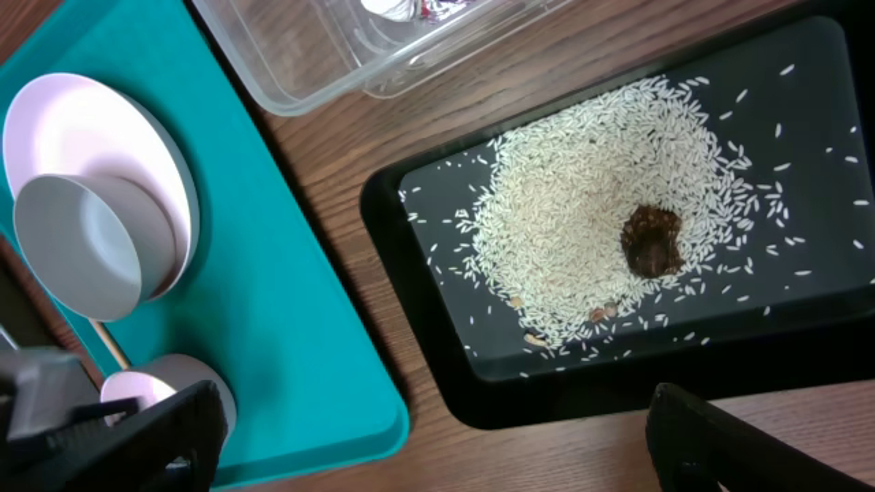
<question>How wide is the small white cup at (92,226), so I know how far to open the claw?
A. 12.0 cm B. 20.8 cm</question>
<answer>A. 12.0 cm</answer>
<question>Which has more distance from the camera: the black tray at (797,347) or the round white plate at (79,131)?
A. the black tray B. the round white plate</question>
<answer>B. the round white plate</answer>
